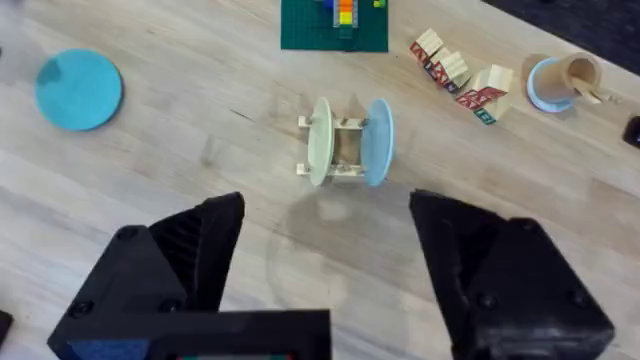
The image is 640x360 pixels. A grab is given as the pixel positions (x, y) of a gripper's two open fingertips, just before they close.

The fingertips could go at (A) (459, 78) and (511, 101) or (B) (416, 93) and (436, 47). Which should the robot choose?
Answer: A

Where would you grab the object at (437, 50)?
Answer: [[433, 97], [466, 58]]

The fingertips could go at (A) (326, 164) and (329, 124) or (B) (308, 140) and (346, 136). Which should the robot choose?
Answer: B

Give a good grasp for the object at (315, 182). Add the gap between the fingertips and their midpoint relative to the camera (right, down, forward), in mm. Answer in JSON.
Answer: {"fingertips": [[304, 139], [349, 130]], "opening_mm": 56, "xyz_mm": [3, -49, 449]}

